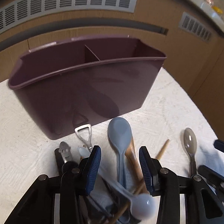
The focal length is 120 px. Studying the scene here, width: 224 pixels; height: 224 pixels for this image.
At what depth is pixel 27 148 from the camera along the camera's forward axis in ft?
0.44

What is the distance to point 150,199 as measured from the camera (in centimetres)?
10.4

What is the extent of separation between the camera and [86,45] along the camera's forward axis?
14.2 centimetres

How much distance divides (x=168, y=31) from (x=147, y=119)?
0.35m

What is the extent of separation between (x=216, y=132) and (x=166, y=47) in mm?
629

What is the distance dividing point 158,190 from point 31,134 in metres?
0.19

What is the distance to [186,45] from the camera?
0.36m

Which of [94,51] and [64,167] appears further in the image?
[94,51]

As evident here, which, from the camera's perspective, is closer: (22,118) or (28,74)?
(28,74)

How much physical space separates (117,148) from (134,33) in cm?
33.3

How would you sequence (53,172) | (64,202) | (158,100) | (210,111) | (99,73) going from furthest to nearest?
(210,111) → (158,100) → (53,172) → (99,73) → (64,202)

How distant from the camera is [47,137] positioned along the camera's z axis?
6.00 inches

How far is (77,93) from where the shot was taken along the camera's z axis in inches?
4.28

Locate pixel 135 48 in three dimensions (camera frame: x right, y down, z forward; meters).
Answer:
(0.038, -0.109, 0.172)

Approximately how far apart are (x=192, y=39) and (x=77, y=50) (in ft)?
1.67

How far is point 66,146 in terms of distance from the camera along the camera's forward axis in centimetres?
14.8

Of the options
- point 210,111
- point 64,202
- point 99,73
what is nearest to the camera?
point 64,202

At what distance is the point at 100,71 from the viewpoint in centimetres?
10.0

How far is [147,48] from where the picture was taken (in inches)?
6.01

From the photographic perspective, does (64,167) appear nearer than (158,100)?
Yes

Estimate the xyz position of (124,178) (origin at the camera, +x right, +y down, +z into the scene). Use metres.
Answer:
(0.015, 0.082, 0.126)

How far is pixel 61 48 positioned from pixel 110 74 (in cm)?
8.4

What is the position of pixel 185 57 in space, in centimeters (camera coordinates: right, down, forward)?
(34.4, -26.8, 42.4)
